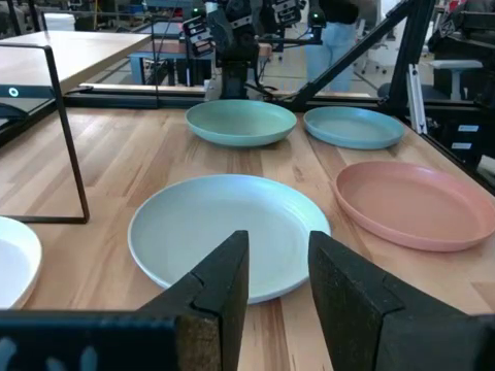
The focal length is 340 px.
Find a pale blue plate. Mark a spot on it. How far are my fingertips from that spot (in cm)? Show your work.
Where the fingertips would meet: pixel (283, 246), depth ~ 11.0 cm
Pale blue plate: pixel (352, 128), depth ~ 65.6 cm
Ahead = object depth - fingertip depth = 65.6 - 11.0 = 54.6 cm
Right of the fingertips ~ 18.5 cm
Down from the fingertips ~ -13.8 cm
Total distance = sqrt(ahead**2 + right**2 + down**2) = sqrt(54.6**2 + 18.5**2 + (-13.8)**2) = 59.3 cm
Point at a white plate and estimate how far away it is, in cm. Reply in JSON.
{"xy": [190, 216], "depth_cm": 38.4}
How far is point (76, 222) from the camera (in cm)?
36.8
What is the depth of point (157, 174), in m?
0.47
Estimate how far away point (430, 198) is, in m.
0.44
